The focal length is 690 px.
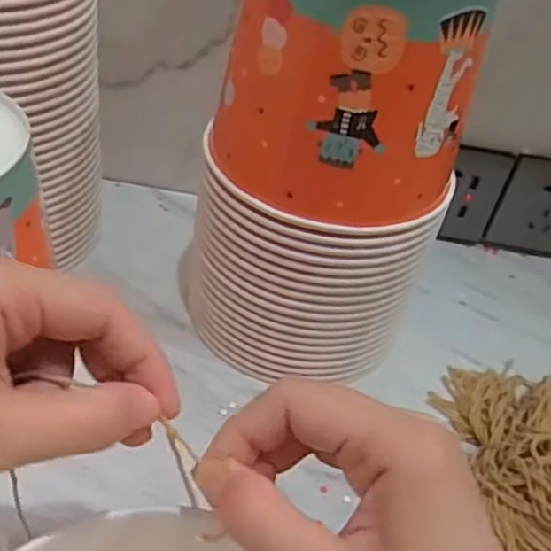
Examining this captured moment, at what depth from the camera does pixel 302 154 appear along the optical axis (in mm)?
388

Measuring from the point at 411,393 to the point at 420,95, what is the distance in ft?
0.747

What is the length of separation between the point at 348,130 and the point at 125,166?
36.7cm

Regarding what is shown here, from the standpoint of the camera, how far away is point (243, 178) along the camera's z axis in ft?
1.354

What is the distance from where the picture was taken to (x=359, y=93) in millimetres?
364

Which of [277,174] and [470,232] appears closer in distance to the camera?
[277,174]

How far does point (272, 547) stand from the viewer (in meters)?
0.200

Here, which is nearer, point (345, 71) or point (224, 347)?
point (345, 71)

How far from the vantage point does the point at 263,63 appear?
0.380 metres

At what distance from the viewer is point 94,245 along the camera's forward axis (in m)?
0.567

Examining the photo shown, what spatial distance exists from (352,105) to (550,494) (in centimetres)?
23.8

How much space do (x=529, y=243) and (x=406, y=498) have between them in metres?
0.496

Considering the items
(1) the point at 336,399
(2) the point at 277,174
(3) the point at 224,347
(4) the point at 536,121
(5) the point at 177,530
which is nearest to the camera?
(1) the point at 336,399

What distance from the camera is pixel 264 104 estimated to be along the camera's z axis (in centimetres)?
38.8

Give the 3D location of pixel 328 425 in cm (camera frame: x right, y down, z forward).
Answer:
(1.7, 4.8, 22.0)

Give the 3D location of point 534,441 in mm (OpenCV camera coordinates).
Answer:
(161, 104, 444)

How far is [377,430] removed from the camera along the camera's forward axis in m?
0.213

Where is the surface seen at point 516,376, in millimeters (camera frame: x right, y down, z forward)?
(179, 76, 536)

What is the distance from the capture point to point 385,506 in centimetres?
20.8

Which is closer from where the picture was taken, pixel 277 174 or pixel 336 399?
pixel 336 399

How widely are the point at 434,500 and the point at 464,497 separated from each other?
0.011 m

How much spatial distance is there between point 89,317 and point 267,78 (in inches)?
8.23

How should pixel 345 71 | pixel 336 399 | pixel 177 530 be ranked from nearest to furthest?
pixel 336 399 → pixel 177 530 → pixel 345 71
